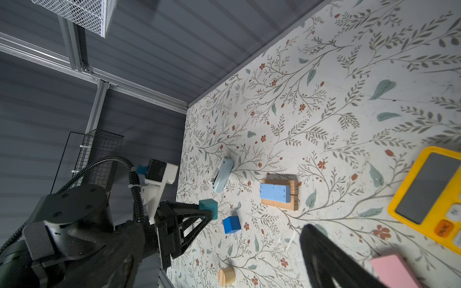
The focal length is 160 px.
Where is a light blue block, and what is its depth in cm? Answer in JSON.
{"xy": [274, 192], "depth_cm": 30.9}
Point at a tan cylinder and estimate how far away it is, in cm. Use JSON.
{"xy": [226, 274], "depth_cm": 37.5}
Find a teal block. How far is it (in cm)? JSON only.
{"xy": [207, 204], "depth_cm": 30.9}
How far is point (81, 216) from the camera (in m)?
0.17
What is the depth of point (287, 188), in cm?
29.4
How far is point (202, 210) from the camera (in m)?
0.30
